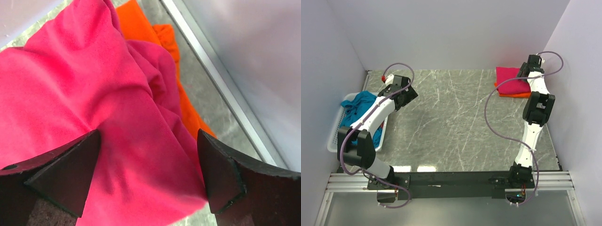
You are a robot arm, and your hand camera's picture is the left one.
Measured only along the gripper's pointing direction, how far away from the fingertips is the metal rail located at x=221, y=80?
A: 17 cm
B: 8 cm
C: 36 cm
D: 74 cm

B

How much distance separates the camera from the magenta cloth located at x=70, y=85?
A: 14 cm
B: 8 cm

A

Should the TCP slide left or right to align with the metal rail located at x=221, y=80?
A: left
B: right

B

